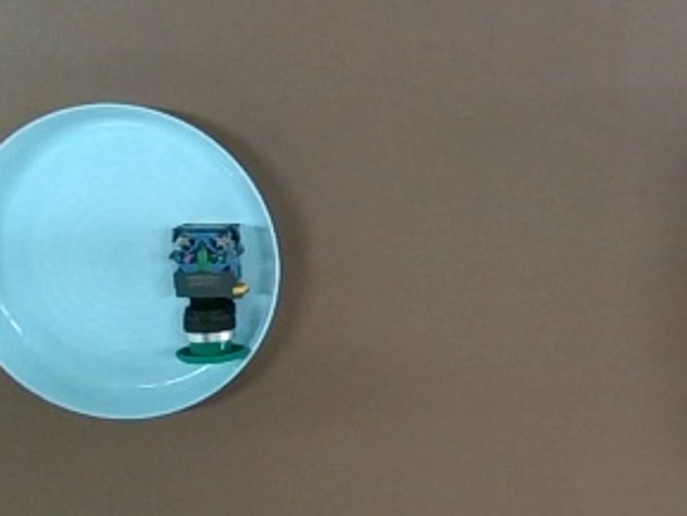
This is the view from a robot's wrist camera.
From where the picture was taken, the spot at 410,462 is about 574 millimeters away.
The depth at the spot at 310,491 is 584 millimeters.
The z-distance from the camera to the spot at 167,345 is 571 millimeters.
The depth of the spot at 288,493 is 586 millimeters.
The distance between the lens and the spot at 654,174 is 523 millimeters.
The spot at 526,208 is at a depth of 535 millimeters.
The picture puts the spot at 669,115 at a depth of 515 millimeters.
